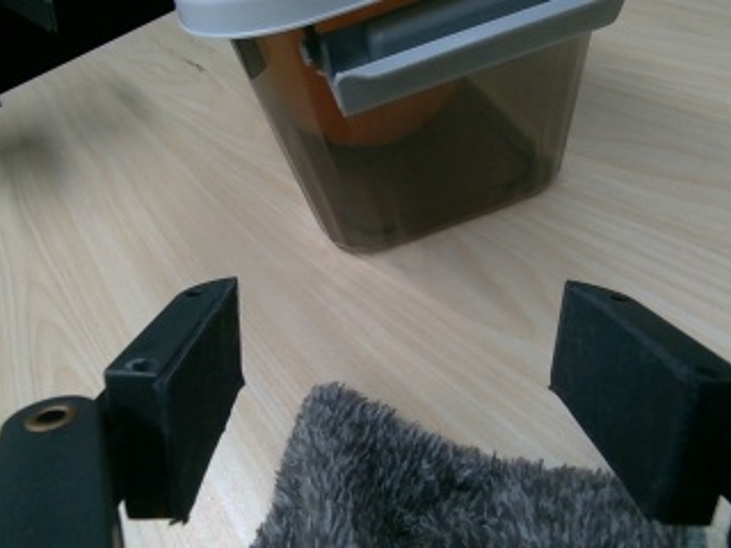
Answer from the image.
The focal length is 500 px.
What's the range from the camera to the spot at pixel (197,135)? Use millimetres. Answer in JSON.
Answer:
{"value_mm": 367}
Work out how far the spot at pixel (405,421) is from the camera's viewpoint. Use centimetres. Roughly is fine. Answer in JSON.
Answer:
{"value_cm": 19}
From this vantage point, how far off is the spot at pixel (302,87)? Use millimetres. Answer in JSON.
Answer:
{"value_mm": 166}
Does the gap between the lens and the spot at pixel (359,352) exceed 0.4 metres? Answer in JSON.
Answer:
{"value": false}
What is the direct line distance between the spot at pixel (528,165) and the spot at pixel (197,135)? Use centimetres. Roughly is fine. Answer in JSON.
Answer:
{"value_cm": 25}
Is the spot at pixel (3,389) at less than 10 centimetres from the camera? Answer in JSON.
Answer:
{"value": false}
